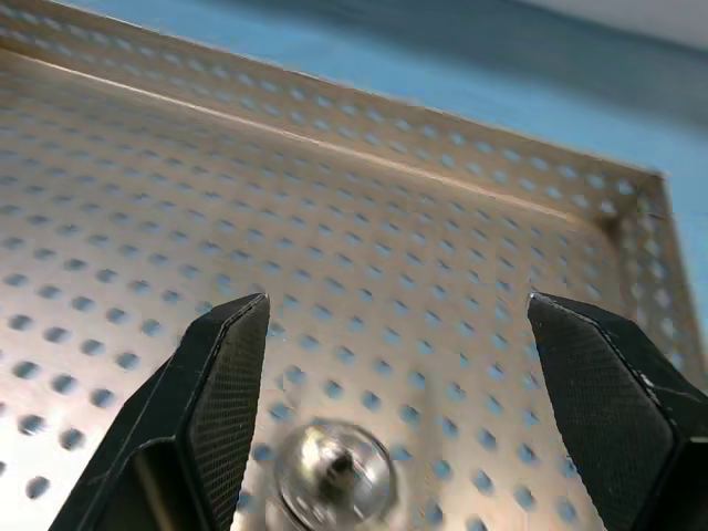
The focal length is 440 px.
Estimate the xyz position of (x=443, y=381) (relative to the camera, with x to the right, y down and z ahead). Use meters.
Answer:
(0.036, 0.043, 0.165)

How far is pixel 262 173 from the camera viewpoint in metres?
0.221

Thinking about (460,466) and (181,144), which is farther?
(181,144)

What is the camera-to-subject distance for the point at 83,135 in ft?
0.721

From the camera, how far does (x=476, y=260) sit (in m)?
0.204

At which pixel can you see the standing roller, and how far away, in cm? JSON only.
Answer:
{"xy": [334, 472], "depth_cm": 14.0}

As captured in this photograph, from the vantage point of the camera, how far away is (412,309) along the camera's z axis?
0.183 metres

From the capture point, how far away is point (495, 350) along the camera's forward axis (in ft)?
0.577

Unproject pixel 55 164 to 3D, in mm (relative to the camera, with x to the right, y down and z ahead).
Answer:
(-140, -49, 204)

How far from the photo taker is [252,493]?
13.3 cm

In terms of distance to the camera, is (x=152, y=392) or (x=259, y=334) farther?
(x=259, y=334)

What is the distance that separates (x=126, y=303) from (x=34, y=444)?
0.054 m

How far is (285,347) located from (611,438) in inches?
4.56

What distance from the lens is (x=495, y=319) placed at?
7.29 inches

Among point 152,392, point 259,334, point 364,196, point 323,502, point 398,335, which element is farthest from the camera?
point 364,196

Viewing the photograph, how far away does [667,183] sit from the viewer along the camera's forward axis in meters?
0.201

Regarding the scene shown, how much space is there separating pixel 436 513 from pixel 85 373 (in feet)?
0.419

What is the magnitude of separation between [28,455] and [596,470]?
158mm
